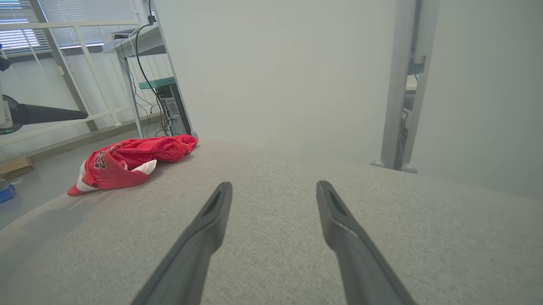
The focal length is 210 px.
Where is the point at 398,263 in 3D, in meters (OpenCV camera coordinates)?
(0.100, 0.087, 0.159)

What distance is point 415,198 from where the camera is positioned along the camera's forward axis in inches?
9.20

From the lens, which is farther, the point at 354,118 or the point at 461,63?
the point at 354,118

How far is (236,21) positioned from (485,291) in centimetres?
81.3

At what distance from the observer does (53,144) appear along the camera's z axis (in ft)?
5.205

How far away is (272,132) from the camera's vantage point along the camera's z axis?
0.805 meters

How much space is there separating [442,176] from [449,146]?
82 millimetres

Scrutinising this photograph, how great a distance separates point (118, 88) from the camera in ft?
5.859

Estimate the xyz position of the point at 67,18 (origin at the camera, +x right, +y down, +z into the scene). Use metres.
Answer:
(-1.564, -1.028, 1.519)

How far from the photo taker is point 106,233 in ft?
0.810

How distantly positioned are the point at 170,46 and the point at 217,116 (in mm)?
407

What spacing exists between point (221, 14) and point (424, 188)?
0.784 m

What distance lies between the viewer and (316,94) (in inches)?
24.58

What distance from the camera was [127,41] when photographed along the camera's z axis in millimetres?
1048

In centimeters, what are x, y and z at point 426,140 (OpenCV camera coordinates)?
(37.9, -2.8, 50.0)

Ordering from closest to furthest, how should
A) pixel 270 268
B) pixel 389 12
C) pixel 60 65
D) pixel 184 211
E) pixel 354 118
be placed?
pixel 270 268, pixel 184 211, pixel 389 12, pixel 354 118, pixel 60 65

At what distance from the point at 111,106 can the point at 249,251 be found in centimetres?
215.9

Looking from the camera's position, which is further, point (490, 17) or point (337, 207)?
point (490, 17)

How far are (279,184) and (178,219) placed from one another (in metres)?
0.134

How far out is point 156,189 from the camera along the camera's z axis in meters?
0.326

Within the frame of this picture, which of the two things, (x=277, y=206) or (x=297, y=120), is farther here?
(x=297, y=120)

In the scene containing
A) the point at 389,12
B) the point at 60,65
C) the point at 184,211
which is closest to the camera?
the point at 184,211

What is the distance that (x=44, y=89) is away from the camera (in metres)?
1.513
